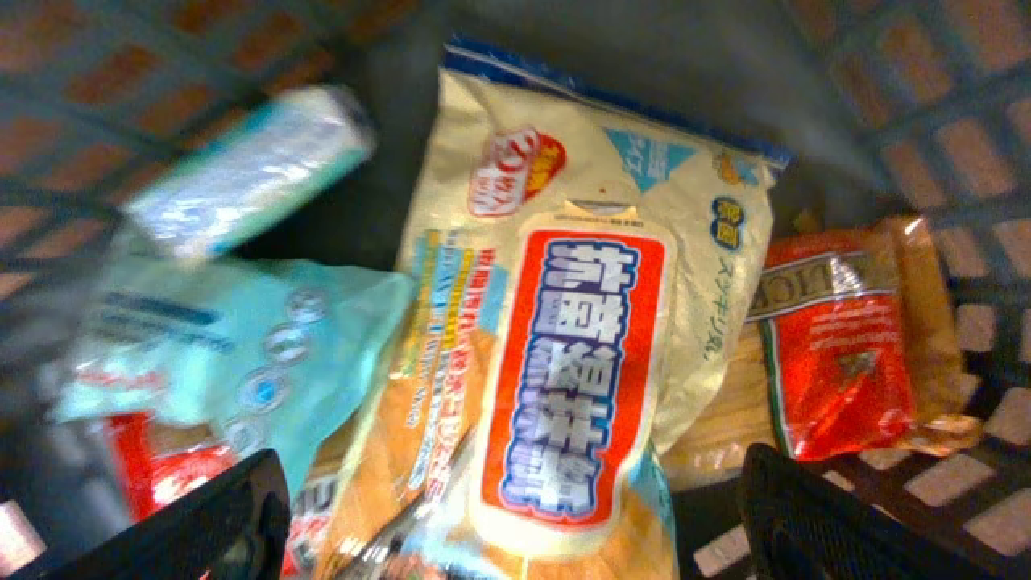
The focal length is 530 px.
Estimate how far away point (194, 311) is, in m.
0.180
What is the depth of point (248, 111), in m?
0.191
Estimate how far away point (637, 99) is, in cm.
22.4
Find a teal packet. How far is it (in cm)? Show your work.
Location: (234, 345)
Edge pixels: (90, 305), (368, 388)
Apparent size = √((368 − 90)² + (388 − 305)²) = 290 px
Real size ≈ 10.5 cm
Distance = focal length × real size / apparent size = 530 × 10.5 / 290 = 19.2 cm
